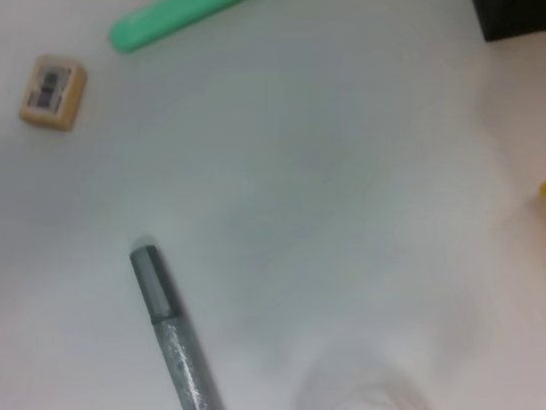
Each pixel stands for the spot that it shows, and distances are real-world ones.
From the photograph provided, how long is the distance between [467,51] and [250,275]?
144 mm

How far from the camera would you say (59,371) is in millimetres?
260

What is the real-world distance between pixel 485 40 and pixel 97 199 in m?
0.194

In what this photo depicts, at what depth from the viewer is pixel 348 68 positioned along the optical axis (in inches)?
11.25

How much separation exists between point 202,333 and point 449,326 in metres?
0.103

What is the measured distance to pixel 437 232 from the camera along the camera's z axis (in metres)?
0.261

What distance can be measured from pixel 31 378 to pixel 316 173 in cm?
15.2

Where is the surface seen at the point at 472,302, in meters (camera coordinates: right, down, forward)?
(0.082, 0.040, 0.252)

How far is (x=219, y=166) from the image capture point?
27.8 cm

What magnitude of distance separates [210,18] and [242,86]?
4.1cm

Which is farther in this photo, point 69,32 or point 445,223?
point 69,32

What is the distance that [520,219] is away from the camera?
26.0 cm

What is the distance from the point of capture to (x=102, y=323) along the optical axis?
0.263 meters

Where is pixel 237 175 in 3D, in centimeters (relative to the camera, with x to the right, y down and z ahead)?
(-1.6, -1.4, 27.6)

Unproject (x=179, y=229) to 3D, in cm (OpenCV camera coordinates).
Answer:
(-4.2, 1.1, 27.1)

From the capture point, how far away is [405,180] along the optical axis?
0.882 ft

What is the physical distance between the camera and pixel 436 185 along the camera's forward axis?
26.7 cm

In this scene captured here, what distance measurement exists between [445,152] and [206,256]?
0.381 ft

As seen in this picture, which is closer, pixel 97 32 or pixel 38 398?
pixel 38 398

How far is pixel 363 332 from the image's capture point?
0.830ft
